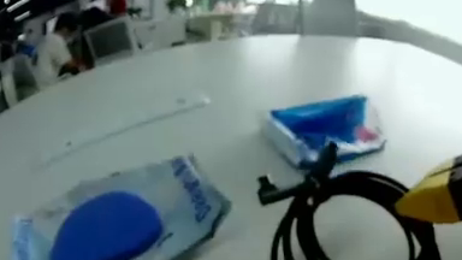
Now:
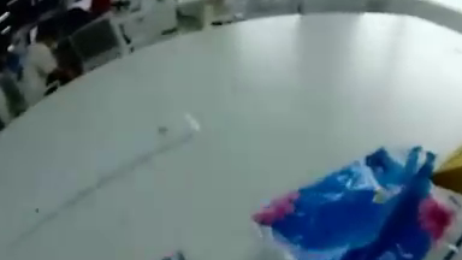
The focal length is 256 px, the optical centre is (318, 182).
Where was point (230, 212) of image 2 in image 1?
[226, 146]
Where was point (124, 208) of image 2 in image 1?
[148, 142]
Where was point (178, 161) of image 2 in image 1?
[192, 119]
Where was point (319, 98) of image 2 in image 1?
[302, 92]
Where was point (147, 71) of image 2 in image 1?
[166, 66]
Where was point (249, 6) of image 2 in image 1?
[255, 26]
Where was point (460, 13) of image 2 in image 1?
[451, 42]
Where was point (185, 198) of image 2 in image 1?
[196, 137]
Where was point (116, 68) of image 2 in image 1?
[136, 62]
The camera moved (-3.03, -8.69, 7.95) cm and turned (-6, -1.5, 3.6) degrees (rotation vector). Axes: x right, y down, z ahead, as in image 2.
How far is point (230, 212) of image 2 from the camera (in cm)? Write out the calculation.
In image 1: (226, 146)
Lens distortion: small
Corrected for the turn = (226, 146) rotated by (6, 1.5, -3.6) degrees = (229, 124)
Disparity in y = 124 - 212 = -88 px
Pixels from centre = 124 - 182 = -58 px
Depth = (focal length × move down - pixels from centre × move ahead) / disparity = (256 × (-8.69) - (-58) × 7.95) / (-88) = (-2224.64 - (-461.1)) / (-88) = -1763.54 / (-88) = 20.0 cm
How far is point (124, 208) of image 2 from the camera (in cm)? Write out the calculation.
In image 1: (148, 142)
Lens distortion: too large to triangulate
Depth ≈ 18.0 cm
